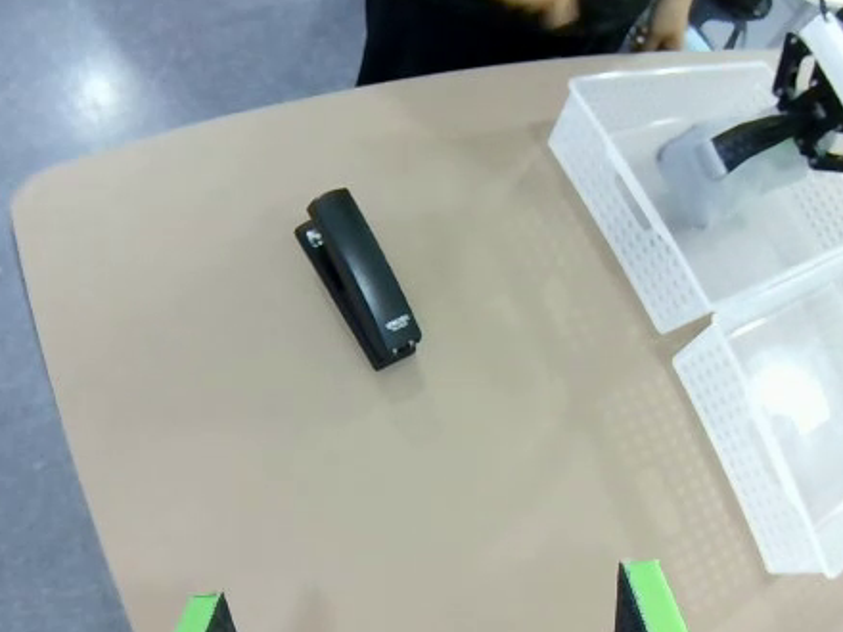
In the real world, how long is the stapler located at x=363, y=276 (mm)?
120 mm
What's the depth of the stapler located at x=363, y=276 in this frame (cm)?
43.4 cm
